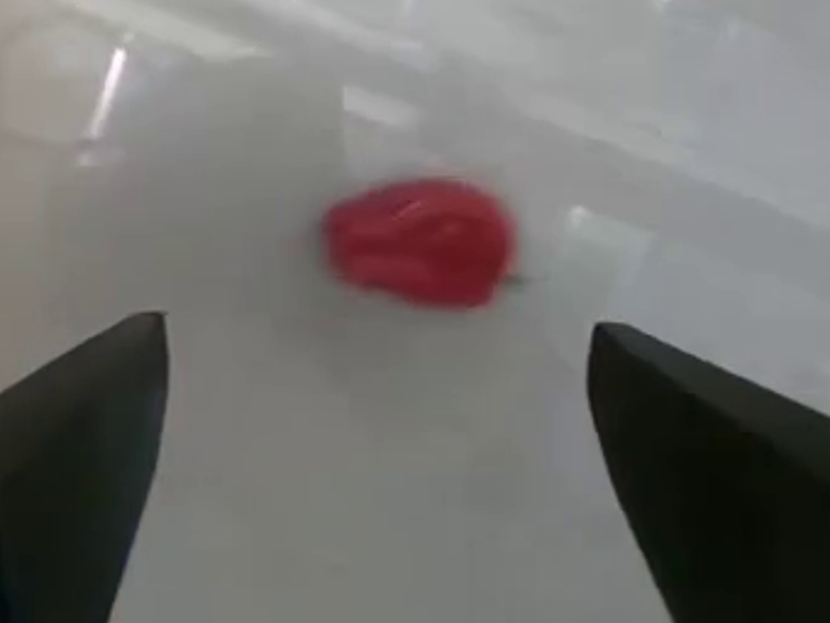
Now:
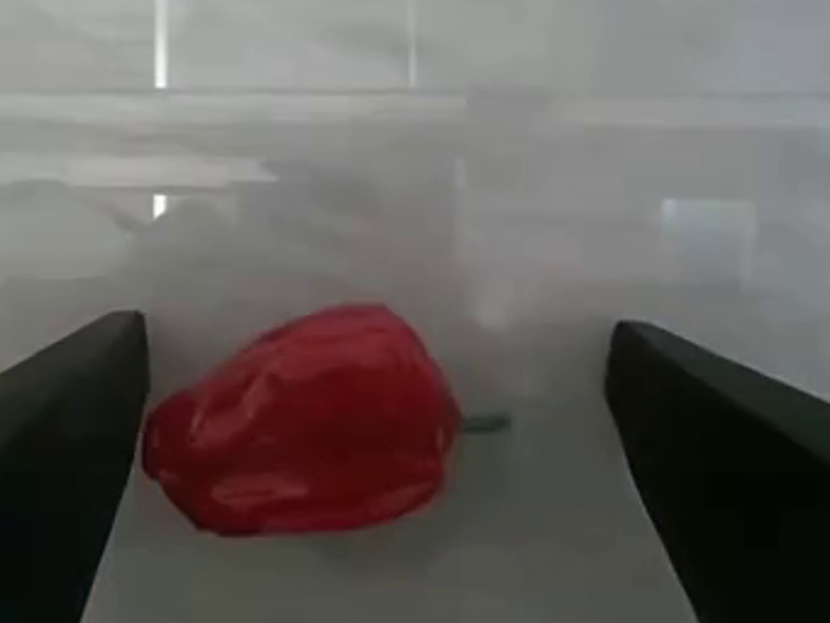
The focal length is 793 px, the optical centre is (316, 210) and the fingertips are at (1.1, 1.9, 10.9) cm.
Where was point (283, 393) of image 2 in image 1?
[430, 219]
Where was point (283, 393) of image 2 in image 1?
[430, 219]
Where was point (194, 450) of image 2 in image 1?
[355, 235]
